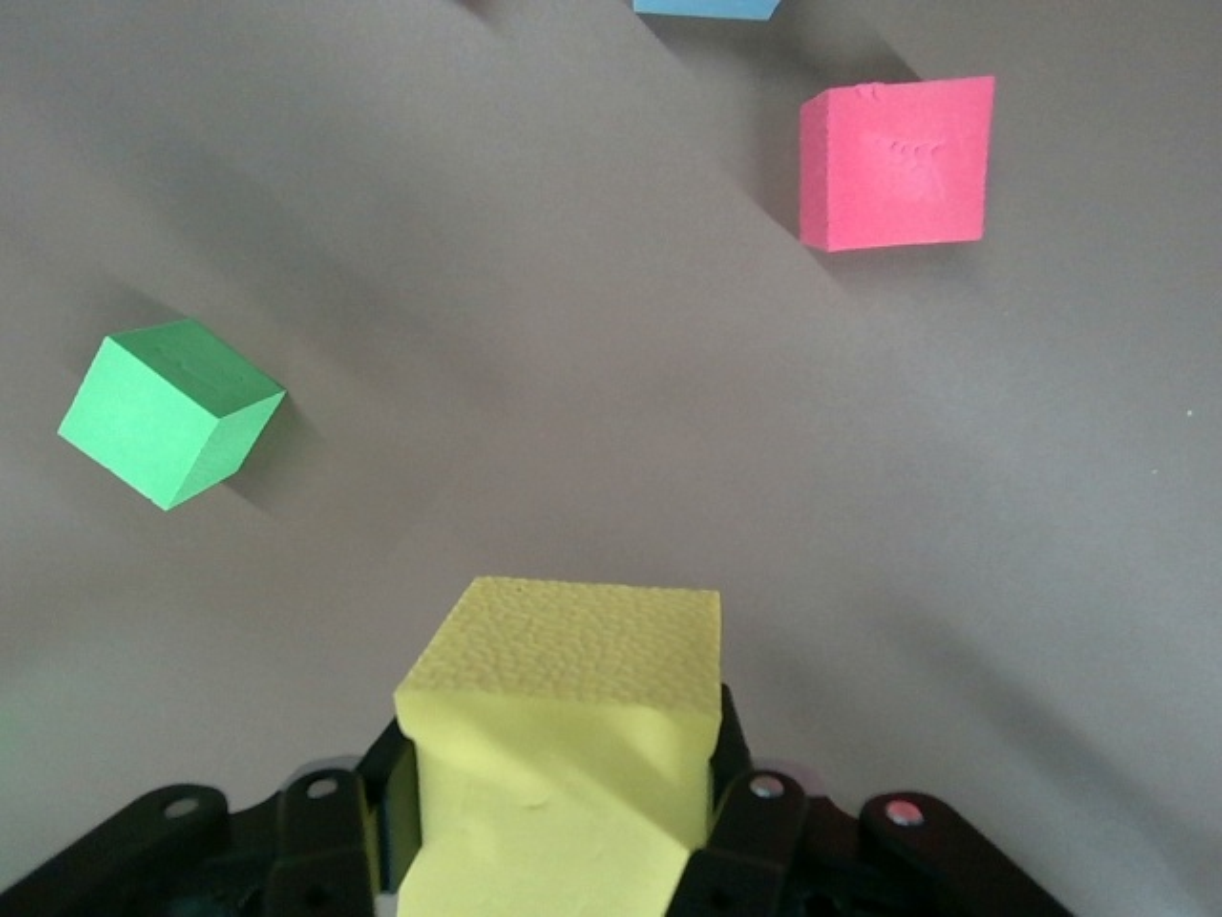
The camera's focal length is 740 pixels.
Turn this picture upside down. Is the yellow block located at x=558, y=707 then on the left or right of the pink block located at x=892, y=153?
right
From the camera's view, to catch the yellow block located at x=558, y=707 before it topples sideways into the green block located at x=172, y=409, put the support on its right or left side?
left
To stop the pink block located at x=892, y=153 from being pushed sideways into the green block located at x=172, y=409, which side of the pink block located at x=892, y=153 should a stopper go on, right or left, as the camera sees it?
left
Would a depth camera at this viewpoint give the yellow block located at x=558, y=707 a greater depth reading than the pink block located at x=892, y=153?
no
